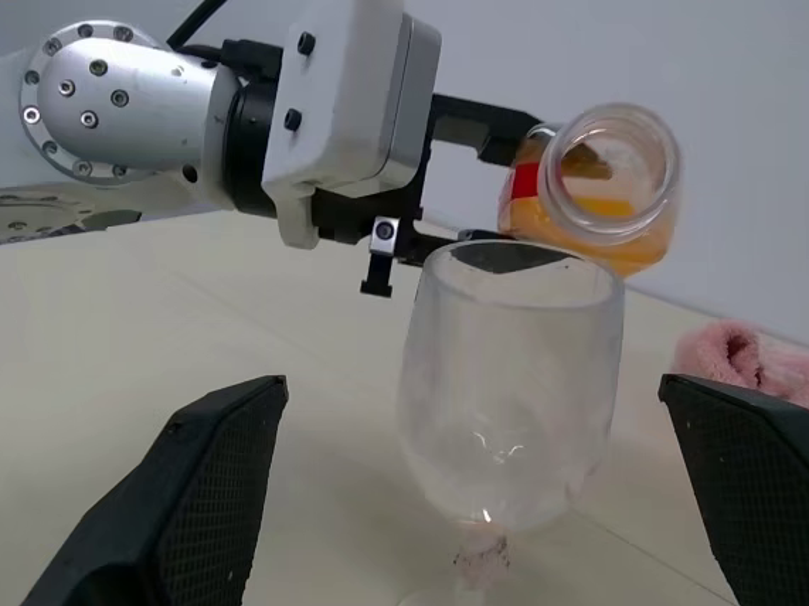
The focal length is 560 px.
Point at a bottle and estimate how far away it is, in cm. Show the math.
Position in the image: (609, 177)
Opposite edges: (518, 151), (677, 207)
Apparent span = √((677 − 518)² + (207 − 151)²) = 169 px
Real span ≈ 5.5 cm
Distance from the camera = focal length × real span / apparent span = 560 × 5.5 / 169 = 18.2 cm
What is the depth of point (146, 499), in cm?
6.2
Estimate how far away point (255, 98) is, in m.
0.194
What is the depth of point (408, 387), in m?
0.186
